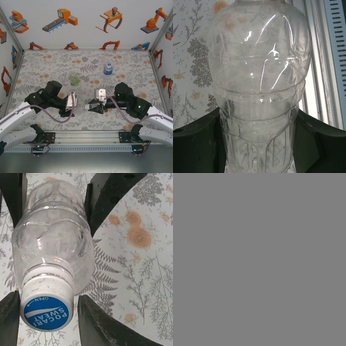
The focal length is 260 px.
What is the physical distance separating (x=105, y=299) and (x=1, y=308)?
0.322 m

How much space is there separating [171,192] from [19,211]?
0.426 meters

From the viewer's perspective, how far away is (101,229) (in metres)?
0.481

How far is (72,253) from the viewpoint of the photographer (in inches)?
6.71

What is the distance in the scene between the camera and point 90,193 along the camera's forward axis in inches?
9.45

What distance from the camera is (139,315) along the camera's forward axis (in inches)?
16.77

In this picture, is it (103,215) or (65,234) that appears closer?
(65,234)

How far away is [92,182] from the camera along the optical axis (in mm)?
239

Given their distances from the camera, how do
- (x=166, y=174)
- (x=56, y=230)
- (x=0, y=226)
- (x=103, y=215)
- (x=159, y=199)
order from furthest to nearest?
(x=166, y=174), (x=159, y=199), (x=0, y=226), (x=103, y=215), (x=56, y=230)

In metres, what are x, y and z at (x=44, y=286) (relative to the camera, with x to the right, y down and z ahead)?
(-0.023, 0.014, 0.139)

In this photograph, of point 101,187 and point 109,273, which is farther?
point 109,273

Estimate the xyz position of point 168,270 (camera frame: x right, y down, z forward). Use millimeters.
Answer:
(142, 19, 475)

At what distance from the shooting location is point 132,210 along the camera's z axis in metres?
0.516

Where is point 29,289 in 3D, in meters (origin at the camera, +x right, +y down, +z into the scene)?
(-0.031, 0.017, 0.139)

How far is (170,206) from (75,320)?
308mm

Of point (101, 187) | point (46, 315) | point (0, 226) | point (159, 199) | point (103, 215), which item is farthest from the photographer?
point (159, 199)

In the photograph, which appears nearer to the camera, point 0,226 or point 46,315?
point 46,315

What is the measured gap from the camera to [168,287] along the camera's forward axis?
46.0cm

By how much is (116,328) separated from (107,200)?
0.421 feet

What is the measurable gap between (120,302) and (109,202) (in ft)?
0.826

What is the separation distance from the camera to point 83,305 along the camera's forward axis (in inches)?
4.91

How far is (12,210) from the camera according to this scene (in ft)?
0.689

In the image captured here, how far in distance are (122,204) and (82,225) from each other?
0.344m
